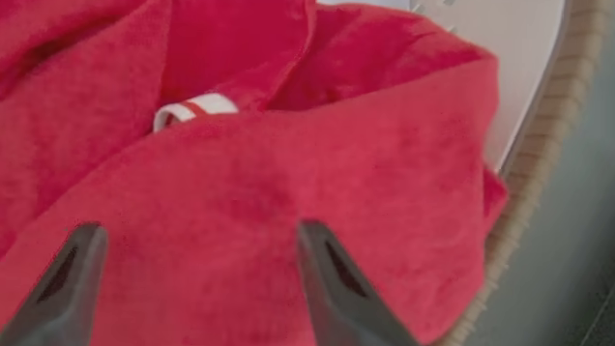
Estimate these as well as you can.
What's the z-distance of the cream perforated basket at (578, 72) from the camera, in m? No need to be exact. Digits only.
0.15
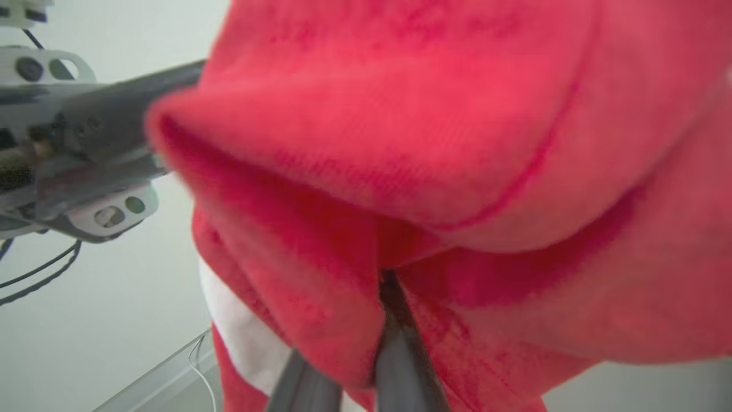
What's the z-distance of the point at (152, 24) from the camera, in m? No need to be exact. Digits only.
0.54
